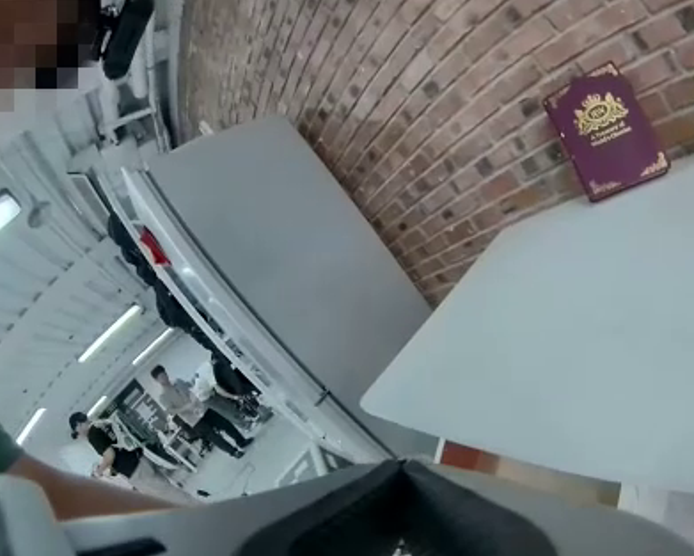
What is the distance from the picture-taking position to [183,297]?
1115 mm

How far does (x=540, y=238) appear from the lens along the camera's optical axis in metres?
0.43

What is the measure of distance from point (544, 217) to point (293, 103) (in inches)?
36.94

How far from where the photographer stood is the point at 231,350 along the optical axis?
3.679 ft

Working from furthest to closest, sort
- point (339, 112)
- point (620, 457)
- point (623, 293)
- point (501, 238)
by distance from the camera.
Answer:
point (339, 112) → point (501, 238) → point (623, 293) → point (620, 457)

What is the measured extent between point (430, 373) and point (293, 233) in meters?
0.62

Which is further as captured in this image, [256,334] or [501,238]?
[256,334]

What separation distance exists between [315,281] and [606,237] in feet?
2.30

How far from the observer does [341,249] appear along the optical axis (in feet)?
2.87

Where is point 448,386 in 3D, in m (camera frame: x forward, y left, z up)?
(0.267, -0.111, -0.120)

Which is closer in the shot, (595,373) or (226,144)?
(595,373)

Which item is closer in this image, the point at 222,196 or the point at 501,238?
the point at 501,238

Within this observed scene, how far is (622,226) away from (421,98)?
0.57 metres

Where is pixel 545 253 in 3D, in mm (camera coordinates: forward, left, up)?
(363, -316, 52)

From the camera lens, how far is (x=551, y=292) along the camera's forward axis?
26.9 cm

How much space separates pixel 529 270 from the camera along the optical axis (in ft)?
1.16

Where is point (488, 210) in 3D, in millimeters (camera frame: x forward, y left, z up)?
(670, -378, 197)

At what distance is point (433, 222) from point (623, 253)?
634 mm

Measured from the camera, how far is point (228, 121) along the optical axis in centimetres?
135.6

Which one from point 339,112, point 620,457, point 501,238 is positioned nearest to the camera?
point 620,457

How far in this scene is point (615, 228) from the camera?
0.27 m

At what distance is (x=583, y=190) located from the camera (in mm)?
455

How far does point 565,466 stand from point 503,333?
0.19m
